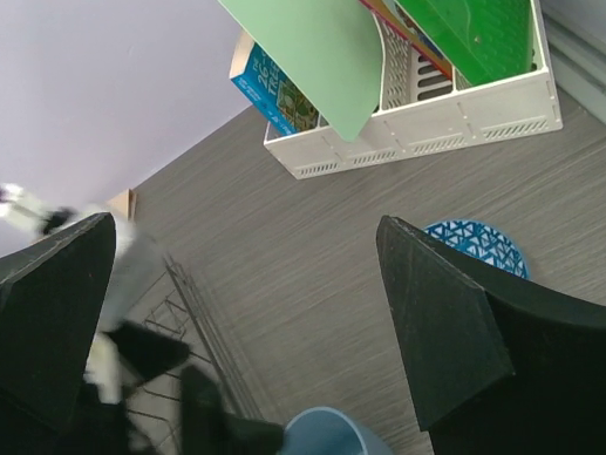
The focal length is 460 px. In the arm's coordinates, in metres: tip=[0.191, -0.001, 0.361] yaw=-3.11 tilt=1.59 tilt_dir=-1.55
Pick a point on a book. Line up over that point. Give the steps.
Book: pixel (256, 74)
Going straight down, the gripper lands at: (508, 431)
Offset right in the picture: about -0.109 m
Offset up in the picture: about 0.341 m
Picture right, in the arm's axes = (cos(yaw), sin(yaw)) = (cos(-3.11), sin(-3.11)) = (-1.000, -0.032)
Picture up, in the arm's axes = (-sin(yaw), cos(yaw)) = (0.032, -1.000)
Move = offset right * picture right + offset up * picture up = -0.109 * (-1.000, -0.032) + 0.341 * (0.032, -1.000) = (0.120, -0.338) m
Goal = tip + move = (0.191, -0.001) + (0.120, -0.338) = (0.311, -0.339) m
Distance to move = sqrt(0.120^2 + (-0.338)^2) = 0.359 m
Lined up to begin with (within 0.02 m)? 0.359 >= 0.02, so no
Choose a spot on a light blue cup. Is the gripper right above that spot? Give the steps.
Light blue cup: pixel (321, 430)
Going straight down, the gripper lands at: (508, 431)
Offset right in the picture: about -0.125 m
Offset up in the picture: about 0.002 m
Picture right, in the arm's axes = (cos(yaw), sin(yaw)) = (cos(-3.11), sin(-3.11)) = (-1.000, -0.032)
Picture up, in the arm's axes = (-sin(yaw), cos(yaw)) = (0.032, -1.000)
Move = offset right * picture right + offset up * picture up = -0.125 * (-1.000, -0.032) + 0.002 * (0.032, -1.000) = (0.125, 0.002) m
Goal = tip + move = (0.191, -0.001) + (0.125, 0.002) = (0.316, 0.001) m
Distance to move = sqrt(0.125^2 + 0.002^2) = 0.125 m
Lined up (within 0.02 m)? 0.125 >= 0.02, so no
